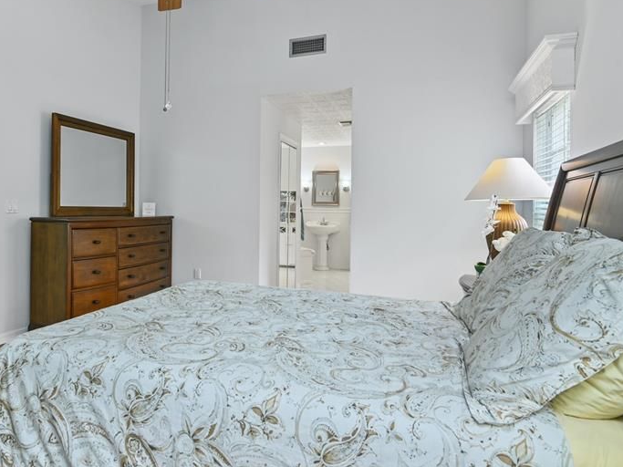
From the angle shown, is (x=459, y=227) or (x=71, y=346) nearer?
(x=71, y=346)

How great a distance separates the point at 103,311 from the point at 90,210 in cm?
256

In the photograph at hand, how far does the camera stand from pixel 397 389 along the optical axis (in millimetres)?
1245

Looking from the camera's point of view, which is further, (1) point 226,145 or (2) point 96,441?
(1) point 226,145

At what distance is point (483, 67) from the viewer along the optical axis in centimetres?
374

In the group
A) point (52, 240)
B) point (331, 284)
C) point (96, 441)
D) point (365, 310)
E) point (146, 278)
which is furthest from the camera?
point (331, 284)

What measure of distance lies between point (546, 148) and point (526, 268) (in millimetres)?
1944

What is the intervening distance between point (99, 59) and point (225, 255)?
239 cm

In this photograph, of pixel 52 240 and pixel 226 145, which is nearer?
pixel 52 240

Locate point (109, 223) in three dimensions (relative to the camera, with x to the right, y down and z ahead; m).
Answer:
(-1.79, -0.08, 3.69)

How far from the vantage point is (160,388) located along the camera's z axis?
1.28m

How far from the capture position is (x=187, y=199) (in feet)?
14.9

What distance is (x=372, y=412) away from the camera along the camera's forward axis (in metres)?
1.16

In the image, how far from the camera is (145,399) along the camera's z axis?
1.29 metres

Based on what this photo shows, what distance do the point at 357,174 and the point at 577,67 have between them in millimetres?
1837

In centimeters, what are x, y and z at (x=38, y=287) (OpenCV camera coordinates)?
(-235, 47, 352)

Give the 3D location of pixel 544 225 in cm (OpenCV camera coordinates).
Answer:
(121, -5, 251)

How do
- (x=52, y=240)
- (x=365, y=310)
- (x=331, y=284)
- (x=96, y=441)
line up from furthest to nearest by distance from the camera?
(x=331, y=284)
(x=52, y=240)
(x=365, y=310)
(x=96, y=441)

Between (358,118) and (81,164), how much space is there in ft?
8.74

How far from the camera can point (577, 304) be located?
1.19 meters

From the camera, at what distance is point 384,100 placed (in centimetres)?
395

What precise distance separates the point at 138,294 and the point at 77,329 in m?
2.65

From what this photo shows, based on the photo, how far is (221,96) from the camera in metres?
4.37
